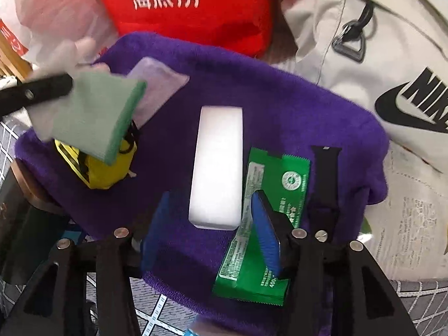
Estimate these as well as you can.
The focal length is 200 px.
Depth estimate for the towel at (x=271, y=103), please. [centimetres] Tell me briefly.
The z-distance from the camera to the towel at (x=271, y=103) is 19 cm.

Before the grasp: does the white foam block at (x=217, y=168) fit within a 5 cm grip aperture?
yes

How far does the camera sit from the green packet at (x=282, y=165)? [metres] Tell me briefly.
Along the camera's viewing axis, the green packet at (x=282, y=165) is 0.17 m out.

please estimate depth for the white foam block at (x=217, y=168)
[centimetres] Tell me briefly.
The estimated depth of the white foam block at (x=217, y=168) from the camera is 12 cm.

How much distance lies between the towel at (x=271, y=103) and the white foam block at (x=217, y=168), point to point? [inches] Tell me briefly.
Between the towel at (x=271, y=103) and the white foam block at (x=217, y=168), the distance is 4 in.

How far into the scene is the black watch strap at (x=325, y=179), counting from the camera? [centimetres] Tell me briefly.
The estimated depth of the black watch strap at (x=325, y=179) from the camera is 16 cm.

